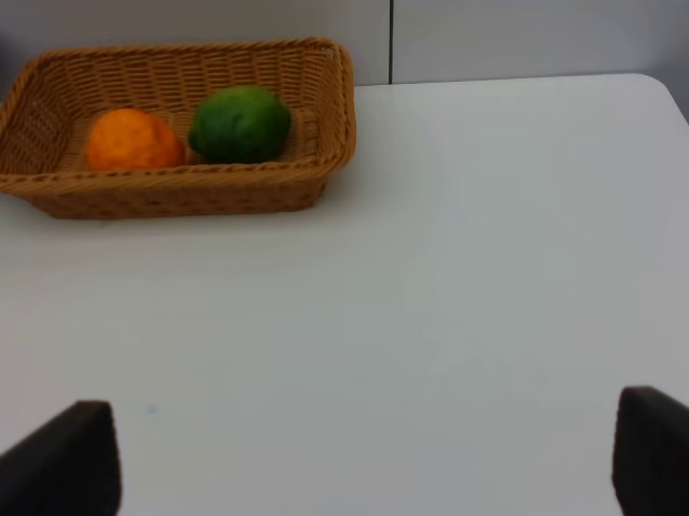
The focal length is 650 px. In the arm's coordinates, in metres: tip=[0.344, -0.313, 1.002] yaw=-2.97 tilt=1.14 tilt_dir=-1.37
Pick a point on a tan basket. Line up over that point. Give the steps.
Tan basket: pixel (163, 198)
Going straight down, the gripper lands: below the image
Gap right in the image: about -0.147 m
Gap up in the image: about 0.332 m
Image right, in the arm's axes = (cos(yaw), sin(yaw)) = (cos(-2.97), sin(-2.97)) = (-0.985, -0.171)
Image up, in the arm's axes = (-sin(yaw), cos(yaw)) = (0.171, -0.985)
Move = gap right * image right + gap up * image up = -0.147 * (-0.985, -0.171) + 0.332 * (0.171, -0.985) = (0.202, -0.302) m
Target = tip + move = (0.344, -0.313) + (0.202, -0.302) = (0.546, -0.615) m
Length of the move = sqrt(0.202^2 + (-0.302)^2) = 0.363 m
Already lined up (within 0.02 m)? 0.363 >= 0.02, so no
